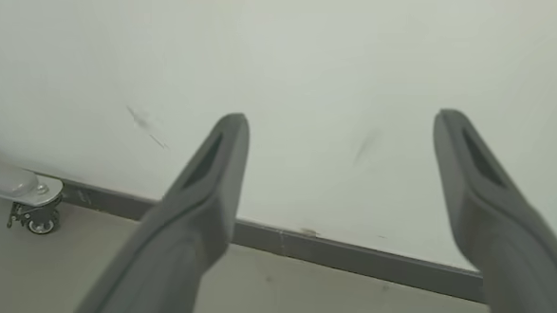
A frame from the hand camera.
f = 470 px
Query: Judging by depth only, is the surface at x=97, y=244 nearer to the viewer than the surface at x=205, y=22? Write 1 for yes and 0 for no.
Result: 0
Query: Tell me the depth offset from the surface at x=204, y=14 to the surface at x=176, y=154.
Result: The surface at x=176, y=154 sits 0.151 meters further back.
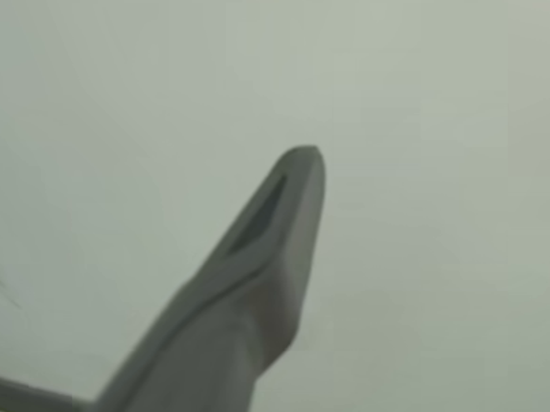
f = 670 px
Query: Judging by depth only, is the surface at x=377, y=336 nearer to the viewer than the surface at x=399, y=148? Write 1 for yes and 0 for no.
Result: 0
Query: Tell me the depth offset from the surface at x=537, y=125 to the surface at x=456, y=268.
Result: The surface at x=456, y=268 sits 0.080 meters further back.
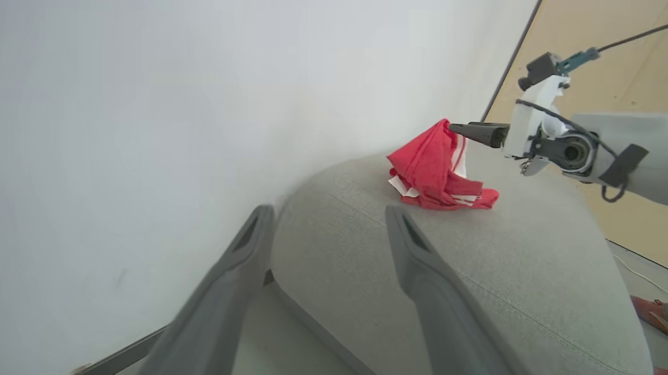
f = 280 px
Query: Judging by depth only, is the pale wall near x=168, y=88 nearer to the viewer than the tan panel near x=631, y=76? Write 1 for yes and 0 for no.
Result: 1
Query: Tell me the depth offset from the grey seat near x=514, y=261 to the surface at x=417, y=70.
Result: The surface at x=417, y=70 sits 0.357 meters further back.
